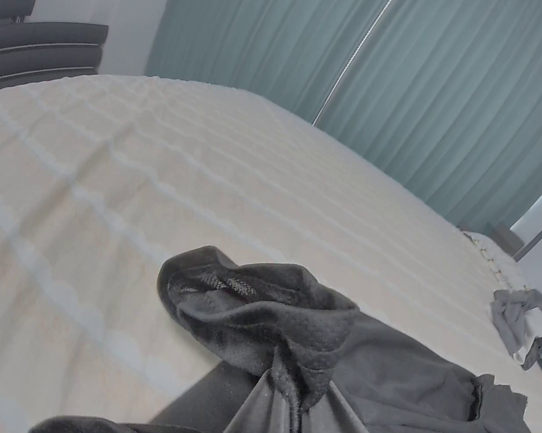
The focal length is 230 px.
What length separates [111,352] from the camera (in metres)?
0.105

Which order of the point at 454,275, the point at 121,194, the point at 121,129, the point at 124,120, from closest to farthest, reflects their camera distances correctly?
the point at 121,194 → the point at 121,129 → the point at 124,120 → the point at 454,275

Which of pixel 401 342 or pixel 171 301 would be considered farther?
pixel 401 342

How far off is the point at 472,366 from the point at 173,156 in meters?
0.536

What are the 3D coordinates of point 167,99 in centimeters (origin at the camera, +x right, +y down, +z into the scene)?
(-24.6, -28.2, 50.1)

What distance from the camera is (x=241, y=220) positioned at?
10.25 inches

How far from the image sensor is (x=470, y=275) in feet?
1.777

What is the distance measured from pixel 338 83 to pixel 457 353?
159.6 cm

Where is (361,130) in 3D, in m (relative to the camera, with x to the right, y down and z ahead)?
(0.597, -0.598, 1.446)

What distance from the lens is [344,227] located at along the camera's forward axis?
0.362 m

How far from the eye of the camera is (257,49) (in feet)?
4.831

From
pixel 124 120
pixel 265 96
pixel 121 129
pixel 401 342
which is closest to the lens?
pixel 401 342

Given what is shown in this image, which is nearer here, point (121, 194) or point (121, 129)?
point (121, 194)

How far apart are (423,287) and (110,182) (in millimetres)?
466

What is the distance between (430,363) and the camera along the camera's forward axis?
0.167m

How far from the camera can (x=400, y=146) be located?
54.47 inches

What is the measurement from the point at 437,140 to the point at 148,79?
1.598 m

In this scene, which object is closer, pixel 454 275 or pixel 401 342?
pixel 401 342

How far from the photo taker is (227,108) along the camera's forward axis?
26.22 inches

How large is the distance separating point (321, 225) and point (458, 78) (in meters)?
1.607

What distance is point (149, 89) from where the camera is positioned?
0.511m

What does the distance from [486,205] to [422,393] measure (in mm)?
1848

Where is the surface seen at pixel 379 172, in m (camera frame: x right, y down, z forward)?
(0.560, -0.247, 1.120)
